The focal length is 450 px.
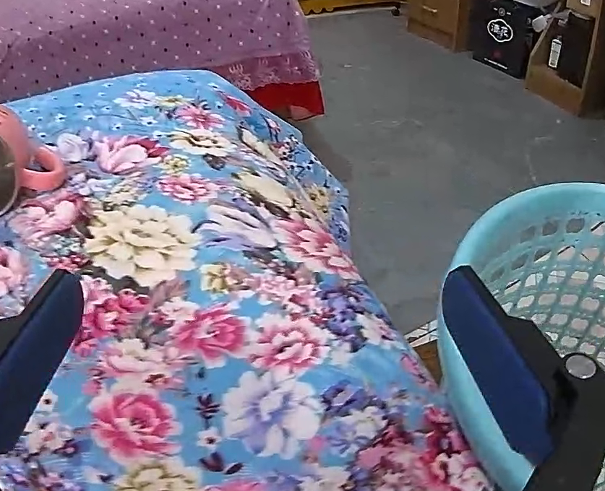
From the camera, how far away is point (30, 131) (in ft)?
1.08

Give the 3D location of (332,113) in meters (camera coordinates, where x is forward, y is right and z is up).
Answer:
(1.436, 0.102, 0.436)

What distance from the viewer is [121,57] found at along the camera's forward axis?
844 millimetres

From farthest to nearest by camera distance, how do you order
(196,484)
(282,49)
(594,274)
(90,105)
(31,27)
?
(282,49), (31,27), (90,105), (594,274), (196,484)

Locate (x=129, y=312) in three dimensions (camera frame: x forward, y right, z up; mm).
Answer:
(213, -86, -37)

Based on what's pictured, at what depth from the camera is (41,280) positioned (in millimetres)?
225

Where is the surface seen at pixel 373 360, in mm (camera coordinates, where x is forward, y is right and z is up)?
(196, 32, -53)

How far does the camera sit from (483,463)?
155 millimetres

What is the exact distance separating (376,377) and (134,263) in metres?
0.14

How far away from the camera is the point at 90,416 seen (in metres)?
0.17

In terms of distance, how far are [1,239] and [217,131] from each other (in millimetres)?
186

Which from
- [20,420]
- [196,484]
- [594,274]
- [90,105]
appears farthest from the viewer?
[90,105]

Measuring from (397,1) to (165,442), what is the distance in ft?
9.69

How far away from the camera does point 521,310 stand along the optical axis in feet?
1.09

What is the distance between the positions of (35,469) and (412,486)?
149 millimetres

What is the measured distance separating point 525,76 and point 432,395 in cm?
186.1

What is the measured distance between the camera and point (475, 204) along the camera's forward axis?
3.514 ft

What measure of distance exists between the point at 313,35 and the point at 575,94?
1.30m

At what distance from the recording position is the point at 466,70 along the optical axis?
172.4 cm

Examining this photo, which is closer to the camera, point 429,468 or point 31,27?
point 429,468

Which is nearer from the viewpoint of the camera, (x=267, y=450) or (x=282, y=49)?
(x=267, y=450)

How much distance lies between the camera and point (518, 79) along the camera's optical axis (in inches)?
65.35

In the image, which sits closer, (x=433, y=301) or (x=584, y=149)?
(x=433, y=301)
